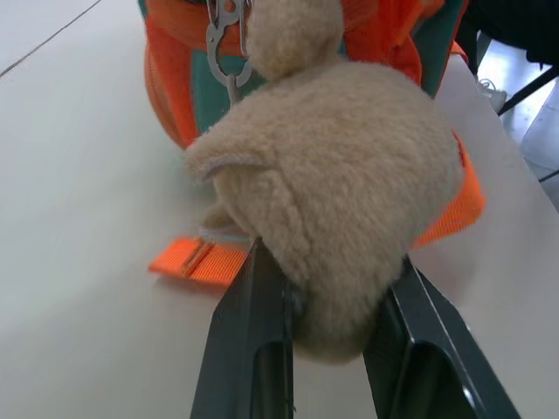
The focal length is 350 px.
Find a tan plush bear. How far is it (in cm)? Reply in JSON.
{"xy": [337, 202], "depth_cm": 6.3}
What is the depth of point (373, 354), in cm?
7.2
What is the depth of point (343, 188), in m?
0.063
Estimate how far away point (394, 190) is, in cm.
6.4
